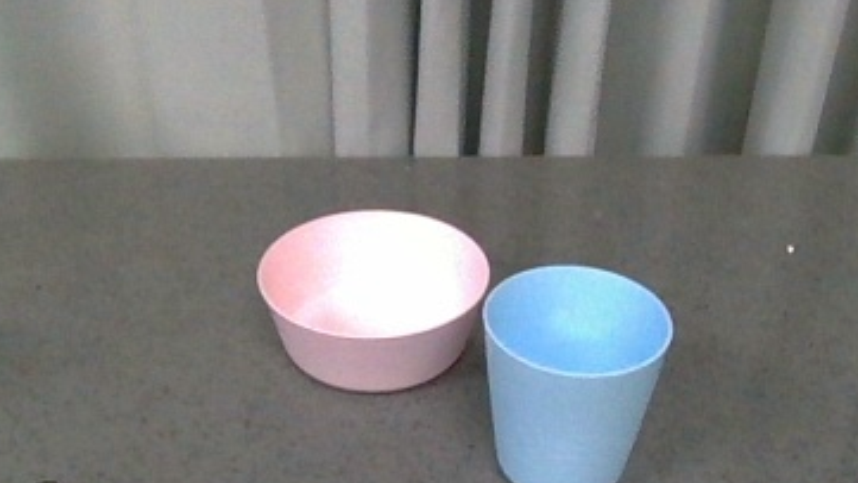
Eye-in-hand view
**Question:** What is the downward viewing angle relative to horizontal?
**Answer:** About 30°.

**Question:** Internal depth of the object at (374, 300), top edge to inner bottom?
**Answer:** About 4.4 centimetres.

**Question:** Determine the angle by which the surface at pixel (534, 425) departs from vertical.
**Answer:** About 8°.

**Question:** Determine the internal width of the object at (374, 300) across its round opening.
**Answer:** About 11.2 centimetres.

